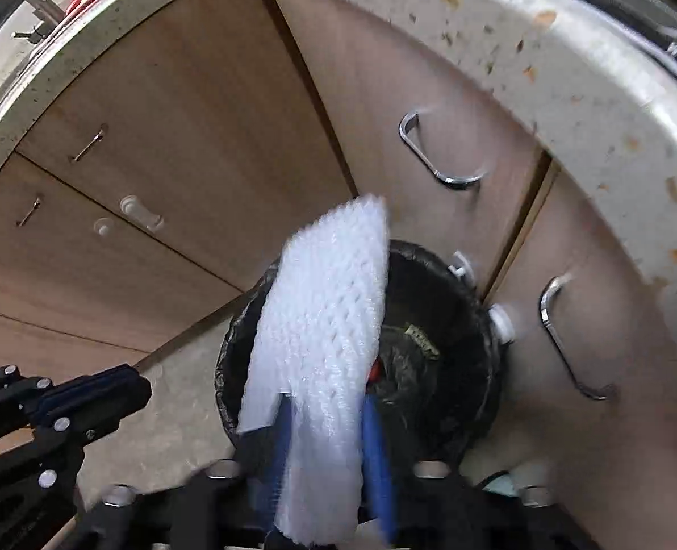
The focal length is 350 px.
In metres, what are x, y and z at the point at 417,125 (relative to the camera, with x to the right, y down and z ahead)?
(0.054, -0.103, 0.220)

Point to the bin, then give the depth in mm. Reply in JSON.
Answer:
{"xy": [456, 337], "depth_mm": 313}

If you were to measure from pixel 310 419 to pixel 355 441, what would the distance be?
0.019m

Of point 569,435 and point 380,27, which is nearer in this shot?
point 380,27

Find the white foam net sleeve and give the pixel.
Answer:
(322, 343)

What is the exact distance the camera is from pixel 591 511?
0.611ft

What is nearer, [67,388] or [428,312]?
[67,388]

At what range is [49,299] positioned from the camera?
0.506 metres

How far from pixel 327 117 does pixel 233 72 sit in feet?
0.590

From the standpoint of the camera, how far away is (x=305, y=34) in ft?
1.004

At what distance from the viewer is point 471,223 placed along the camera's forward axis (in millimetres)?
235

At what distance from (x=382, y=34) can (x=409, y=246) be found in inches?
7.07

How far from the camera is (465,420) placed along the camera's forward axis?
24.0 cm

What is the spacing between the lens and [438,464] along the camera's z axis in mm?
77

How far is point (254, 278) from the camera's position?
32.89 inches

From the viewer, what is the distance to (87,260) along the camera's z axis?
1.631ft

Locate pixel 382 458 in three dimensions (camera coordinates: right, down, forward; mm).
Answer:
(12, 47, 80)

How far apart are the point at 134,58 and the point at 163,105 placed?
83 mm

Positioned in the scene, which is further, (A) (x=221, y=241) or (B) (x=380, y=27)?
(A) (x=221, y=241)
